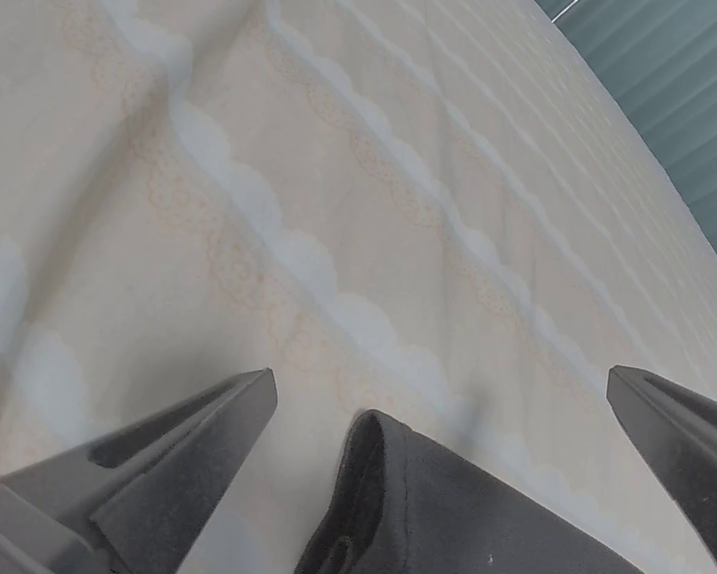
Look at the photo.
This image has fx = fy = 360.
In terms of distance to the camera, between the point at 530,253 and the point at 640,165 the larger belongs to the point at 640,165.
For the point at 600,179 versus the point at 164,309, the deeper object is the point at 600,179.
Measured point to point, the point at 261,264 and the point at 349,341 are 37mm apart.
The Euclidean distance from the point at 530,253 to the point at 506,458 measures 114mm.
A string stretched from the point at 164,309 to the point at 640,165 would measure 770mm.
